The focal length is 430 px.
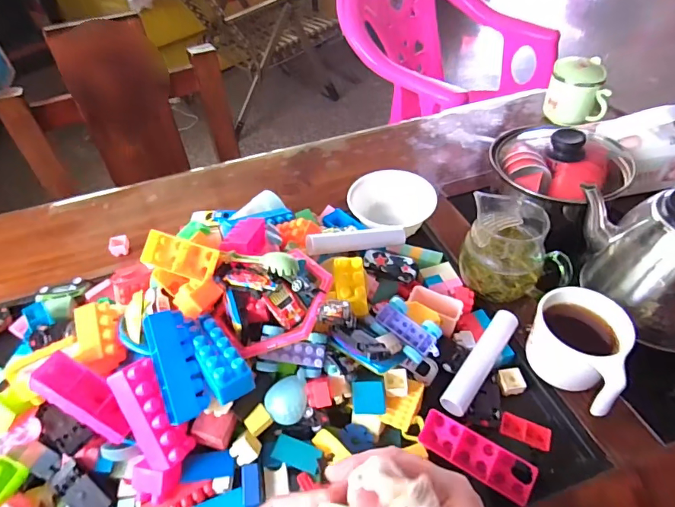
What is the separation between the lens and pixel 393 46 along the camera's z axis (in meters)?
1.391

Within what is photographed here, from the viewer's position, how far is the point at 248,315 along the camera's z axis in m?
0.394

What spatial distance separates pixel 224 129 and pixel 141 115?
0.592 ft

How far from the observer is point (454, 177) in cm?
64.0

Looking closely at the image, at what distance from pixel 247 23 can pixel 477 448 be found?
239.6 centimetres

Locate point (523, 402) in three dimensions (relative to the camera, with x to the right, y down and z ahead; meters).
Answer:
(0.183, 0.146, 0.433)

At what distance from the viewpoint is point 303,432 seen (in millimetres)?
404

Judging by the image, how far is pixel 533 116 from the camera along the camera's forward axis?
789mm

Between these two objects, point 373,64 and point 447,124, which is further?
point 373,64

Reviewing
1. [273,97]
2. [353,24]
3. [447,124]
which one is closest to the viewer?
[447,124]

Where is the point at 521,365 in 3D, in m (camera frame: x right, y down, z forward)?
(0.186, 0.113, 0.442)

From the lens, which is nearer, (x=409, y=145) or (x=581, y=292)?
(x=581, y=292)

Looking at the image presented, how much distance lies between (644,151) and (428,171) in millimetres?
282

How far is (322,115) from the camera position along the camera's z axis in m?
2.427

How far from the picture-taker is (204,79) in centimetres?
91.4

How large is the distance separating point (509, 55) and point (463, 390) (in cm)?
139.3

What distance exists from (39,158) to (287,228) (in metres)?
0.648

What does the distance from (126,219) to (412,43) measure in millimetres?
1179

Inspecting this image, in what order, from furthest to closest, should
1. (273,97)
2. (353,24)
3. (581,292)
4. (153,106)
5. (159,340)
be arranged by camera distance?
1. (273,97)
2. (353,24)
3. (153,106)
4. (581,292)
5. (159,340)

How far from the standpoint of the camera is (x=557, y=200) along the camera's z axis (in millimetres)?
518

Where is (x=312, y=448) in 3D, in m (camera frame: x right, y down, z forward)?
(-0.023, 0.171, 0.385)

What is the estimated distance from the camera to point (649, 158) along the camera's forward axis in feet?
1.897
